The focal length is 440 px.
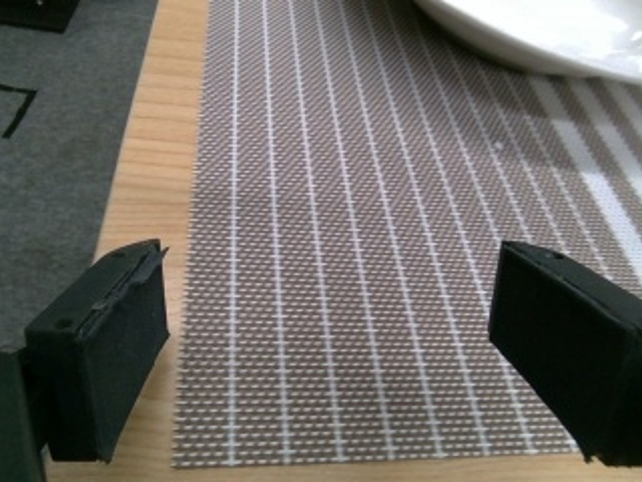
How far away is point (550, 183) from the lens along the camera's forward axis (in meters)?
0.176

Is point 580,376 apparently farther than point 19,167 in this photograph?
No

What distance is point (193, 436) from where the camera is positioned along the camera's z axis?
9.8cm

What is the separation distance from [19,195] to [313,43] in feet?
2.840

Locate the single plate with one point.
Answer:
[568, 35]

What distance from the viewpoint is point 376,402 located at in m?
0.113

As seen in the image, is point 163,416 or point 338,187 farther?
point 338,187

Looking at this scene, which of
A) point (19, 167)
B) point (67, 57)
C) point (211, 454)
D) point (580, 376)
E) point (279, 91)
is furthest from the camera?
point (67, 57)

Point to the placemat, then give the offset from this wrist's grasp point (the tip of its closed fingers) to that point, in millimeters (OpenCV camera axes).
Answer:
(348, 231), offset (7, -10, 27)

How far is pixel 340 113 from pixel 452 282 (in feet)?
0.255

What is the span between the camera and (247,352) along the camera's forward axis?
112mm

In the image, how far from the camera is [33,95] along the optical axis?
38.03 inches

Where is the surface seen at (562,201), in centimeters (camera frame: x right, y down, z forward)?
(9.2, -1.5, 17.2)

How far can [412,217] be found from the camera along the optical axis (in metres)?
0.150

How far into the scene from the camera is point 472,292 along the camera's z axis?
0.455 ft

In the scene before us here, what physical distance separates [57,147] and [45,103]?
146 mm

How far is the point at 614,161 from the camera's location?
19.3cm

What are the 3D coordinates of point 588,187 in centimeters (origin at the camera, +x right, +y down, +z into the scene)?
(10.6, -2.1, 18.0)

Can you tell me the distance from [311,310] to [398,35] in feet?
0.500
